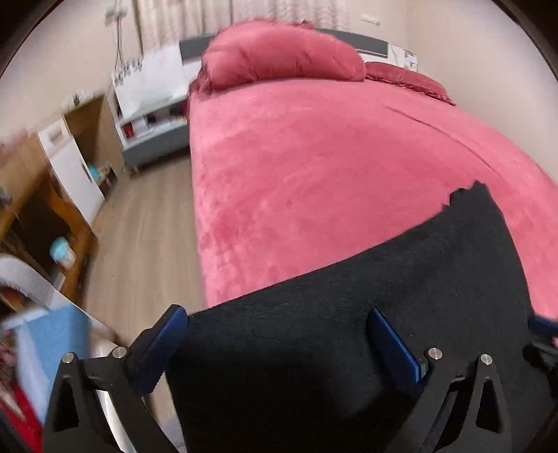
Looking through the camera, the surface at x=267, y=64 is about 676mm away.
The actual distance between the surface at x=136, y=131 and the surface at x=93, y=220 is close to 670mm.
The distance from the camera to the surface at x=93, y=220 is 929mm.
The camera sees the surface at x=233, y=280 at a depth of 171mm.
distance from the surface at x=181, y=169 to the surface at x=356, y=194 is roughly 1321mm
